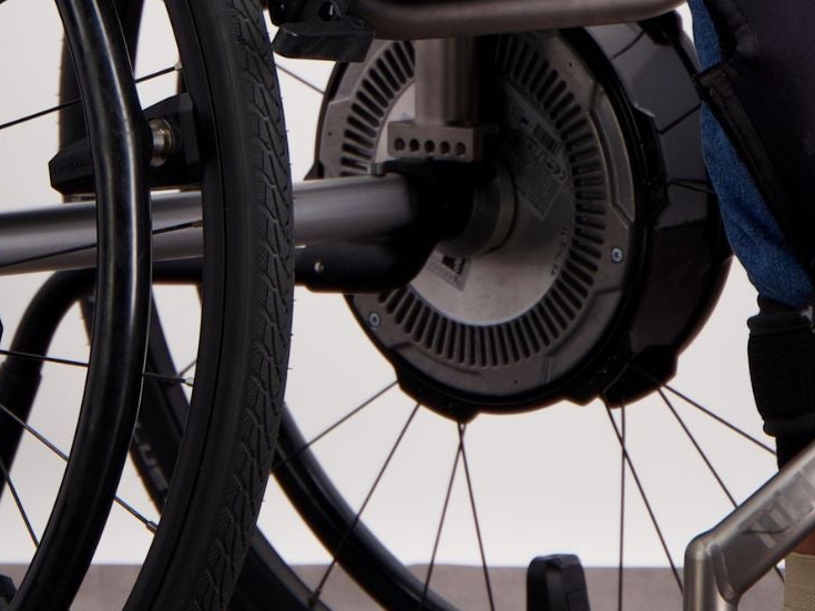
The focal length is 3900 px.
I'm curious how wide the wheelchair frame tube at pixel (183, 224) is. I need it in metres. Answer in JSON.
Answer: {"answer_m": 0.032}
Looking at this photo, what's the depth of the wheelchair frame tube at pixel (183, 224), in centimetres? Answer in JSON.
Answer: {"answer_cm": 189.0}
